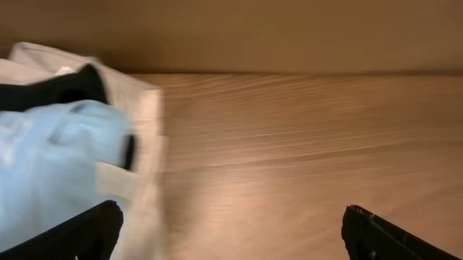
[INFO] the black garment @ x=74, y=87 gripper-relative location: 0.157 metres left; 0.009 metres up; 0.156 metres forward
